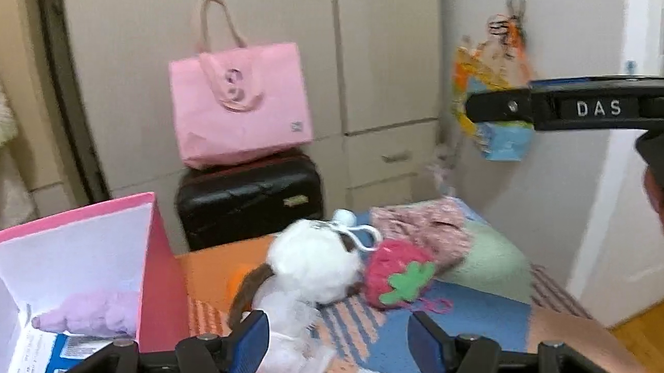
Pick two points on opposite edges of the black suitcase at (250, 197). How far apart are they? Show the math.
Physical size ≈ 34.5 cm
Opposite edges: (177, 213), (321, 182)
Size in the image = sqrt((321 - 177)^2 + (213 - 182)^2) = 147 px
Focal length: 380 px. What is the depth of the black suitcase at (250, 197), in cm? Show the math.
Distance from the camera = focal length * physical size / size in the image = 380 * 34.5 / 147 = 89.2 cm
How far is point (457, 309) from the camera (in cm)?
32.0
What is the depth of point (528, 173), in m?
0.882
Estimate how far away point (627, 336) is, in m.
0.975
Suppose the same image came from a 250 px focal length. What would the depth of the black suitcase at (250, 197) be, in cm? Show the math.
Distance from the camera = focal length * physical size / size in the image = 250 * 34.5 / 147 = 58.7 cm
